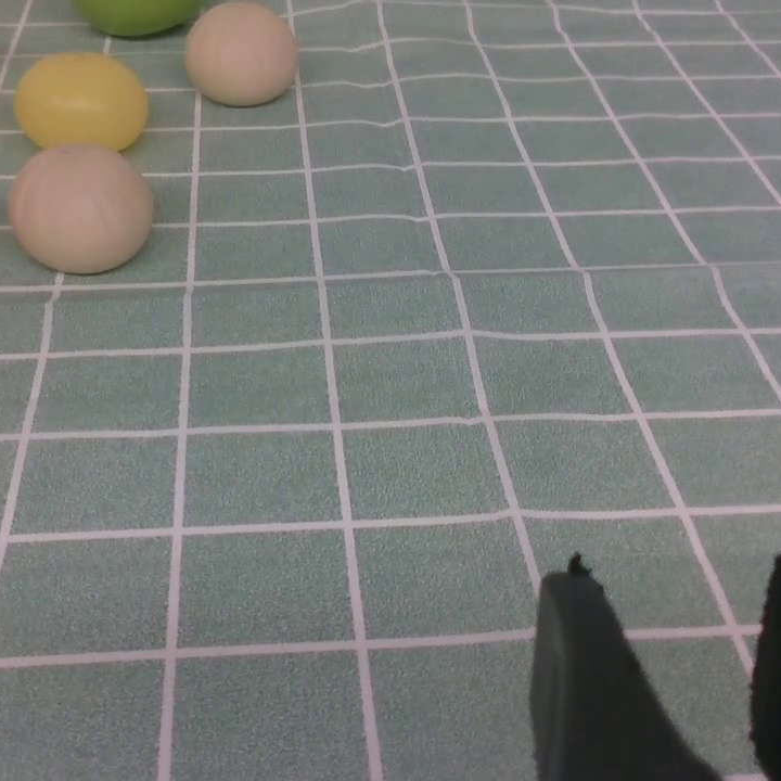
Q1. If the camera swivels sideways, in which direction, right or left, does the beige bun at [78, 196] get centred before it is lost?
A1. Left

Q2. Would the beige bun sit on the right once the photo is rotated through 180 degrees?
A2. Yes

